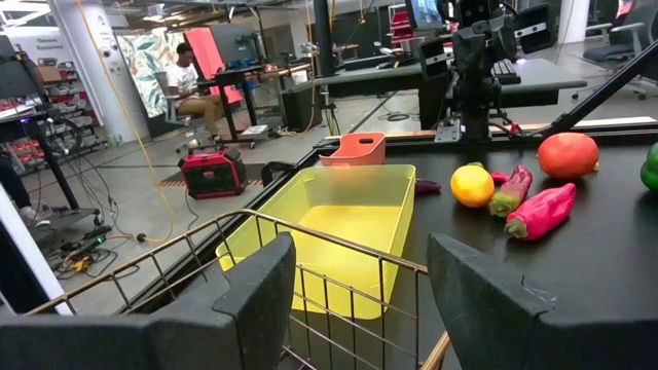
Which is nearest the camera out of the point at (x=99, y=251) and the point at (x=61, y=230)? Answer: The point at (x=99, y=251).
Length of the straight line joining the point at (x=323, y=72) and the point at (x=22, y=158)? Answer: Roughly 3.71 metres.
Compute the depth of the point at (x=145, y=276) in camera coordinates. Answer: Roughly 2.07 metres.
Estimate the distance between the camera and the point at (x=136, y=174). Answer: Roughly 4.19 metres.
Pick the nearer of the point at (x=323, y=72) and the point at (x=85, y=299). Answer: The point at (x=323, y=72).
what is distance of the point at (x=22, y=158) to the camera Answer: Roughly 3.28 metres.
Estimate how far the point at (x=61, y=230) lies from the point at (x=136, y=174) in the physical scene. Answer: Roughly 1.37 metres.
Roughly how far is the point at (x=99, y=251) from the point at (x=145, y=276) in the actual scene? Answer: Roughly 0.74 metres.
